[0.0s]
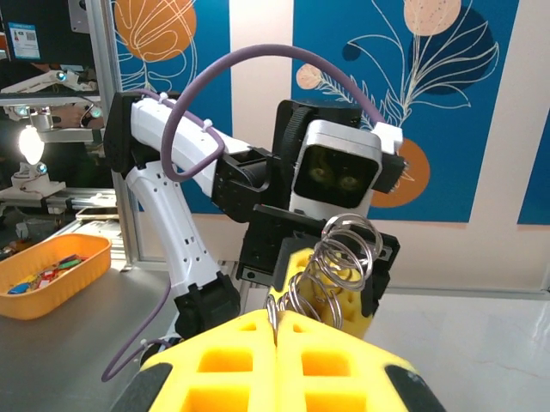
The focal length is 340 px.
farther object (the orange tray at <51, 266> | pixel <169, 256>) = The orange tray at <51, 266>
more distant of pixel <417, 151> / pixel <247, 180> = Pixel <417, 151>
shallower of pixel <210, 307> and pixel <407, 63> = Pixel <210, 307>
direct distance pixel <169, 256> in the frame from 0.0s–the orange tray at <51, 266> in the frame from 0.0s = 468mm
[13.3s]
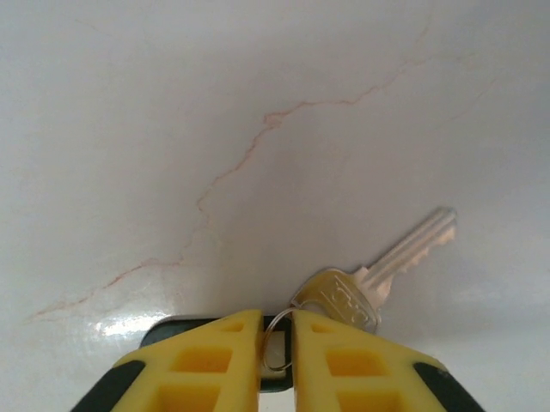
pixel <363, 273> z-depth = 93mm
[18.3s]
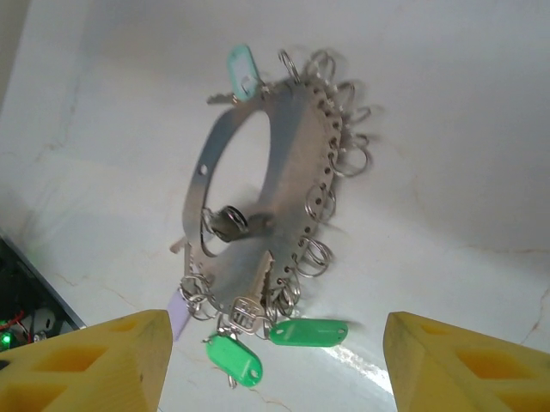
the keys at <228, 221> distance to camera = 231mm
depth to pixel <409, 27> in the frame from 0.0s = 631mm
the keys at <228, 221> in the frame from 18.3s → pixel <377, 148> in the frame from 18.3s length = 107mm
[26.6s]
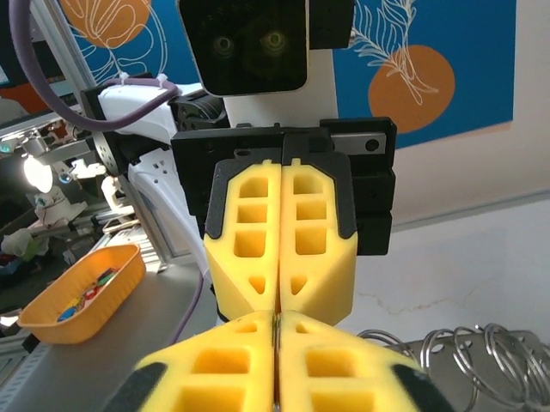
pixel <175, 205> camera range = 440mm
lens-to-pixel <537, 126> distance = 666mm
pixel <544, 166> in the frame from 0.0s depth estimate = 709mm
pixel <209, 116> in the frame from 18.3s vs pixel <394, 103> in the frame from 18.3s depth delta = 77mm
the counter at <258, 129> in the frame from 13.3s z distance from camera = 85mm
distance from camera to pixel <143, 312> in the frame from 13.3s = 93mm
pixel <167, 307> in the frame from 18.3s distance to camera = 279mm
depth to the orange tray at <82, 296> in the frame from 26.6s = 739mm
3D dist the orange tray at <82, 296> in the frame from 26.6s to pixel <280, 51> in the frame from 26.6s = 792mm
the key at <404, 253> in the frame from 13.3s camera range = 93mm
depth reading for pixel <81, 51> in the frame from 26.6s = 622mm
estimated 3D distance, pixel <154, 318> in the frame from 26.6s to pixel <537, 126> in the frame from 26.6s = 834mm
